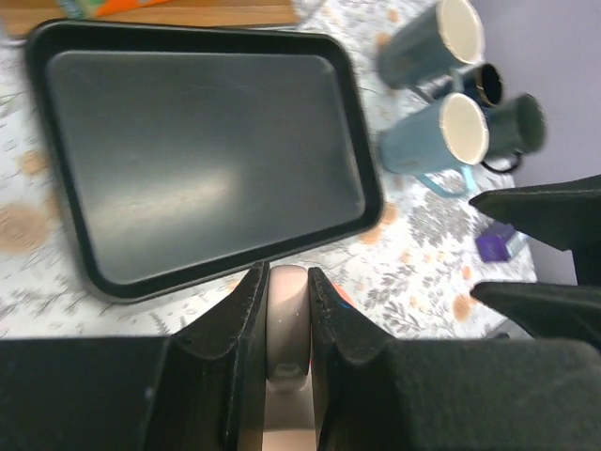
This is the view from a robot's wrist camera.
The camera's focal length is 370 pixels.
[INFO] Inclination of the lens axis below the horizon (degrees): 57
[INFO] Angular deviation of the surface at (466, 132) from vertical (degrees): 88
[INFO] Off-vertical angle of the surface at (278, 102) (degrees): 89
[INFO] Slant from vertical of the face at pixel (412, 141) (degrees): 6
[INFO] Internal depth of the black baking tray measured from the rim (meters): 0.021
